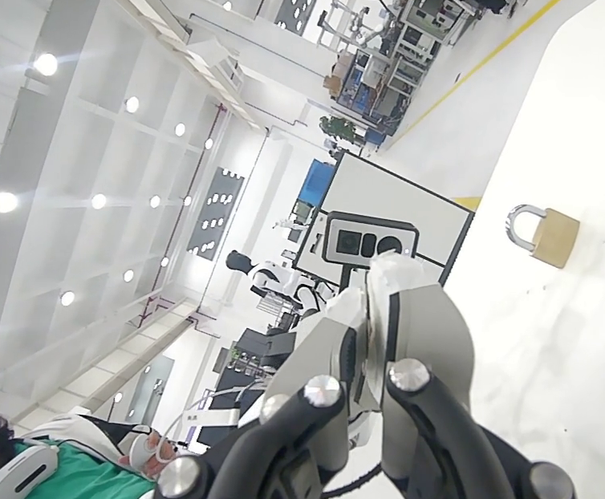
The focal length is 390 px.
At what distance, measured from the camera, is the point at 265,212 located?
6146 mm

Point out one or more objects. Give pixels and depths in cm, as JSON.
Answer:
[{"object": "brass padlock", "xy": [554, 235], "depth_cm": 31.3}]

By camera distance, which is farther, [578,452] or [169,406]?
[169,406]

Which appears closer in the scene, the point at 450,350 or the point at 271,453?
the point at 271,453

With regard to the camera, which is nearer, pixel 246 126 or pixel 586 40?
pixel 586 40

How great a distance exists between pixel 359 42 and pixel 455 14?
57.13 inches

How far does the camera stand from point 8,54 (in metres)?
3.098

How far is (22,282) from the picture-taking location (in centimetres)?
416.9

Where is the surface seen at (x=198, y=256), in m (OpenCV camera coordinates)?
(-1.591, 0.100, 6.245)

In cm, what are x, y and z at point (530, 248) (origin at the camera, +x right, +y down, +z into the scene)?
(20.4, -0.3, 32.1)

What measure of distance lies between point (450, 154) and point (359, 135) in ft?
9.528

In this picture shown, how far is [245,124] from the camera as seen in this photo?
20.083 ft

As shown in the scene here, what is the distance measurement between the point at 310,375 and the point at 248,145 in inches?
248.13

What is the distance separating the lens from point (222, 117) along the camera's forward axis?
20.200ft

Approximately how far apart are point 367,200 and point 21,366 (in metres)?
4.586

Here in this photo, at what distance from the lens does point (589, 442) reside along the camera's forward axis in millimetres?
214

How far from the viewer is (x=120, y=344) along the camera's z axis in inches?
228.68

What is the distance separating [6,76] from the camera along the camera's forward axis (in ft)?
10.335
